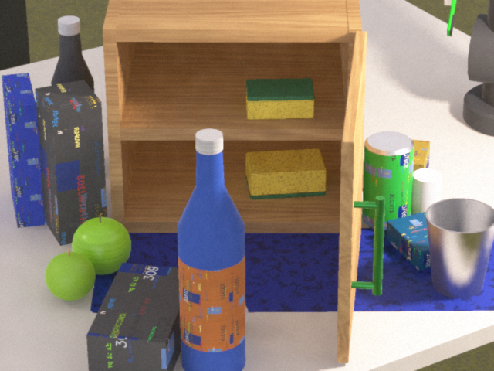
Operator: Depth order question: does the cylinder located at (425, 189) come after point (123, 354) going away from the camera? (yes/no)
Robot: yes
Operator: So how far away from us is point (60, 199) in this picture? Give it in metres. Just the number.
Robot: 2.22
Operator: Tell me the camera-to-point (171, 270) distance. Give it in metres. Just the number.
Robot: 2.08
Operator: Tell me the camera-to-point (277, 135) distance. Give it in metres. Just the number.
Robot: 2.21
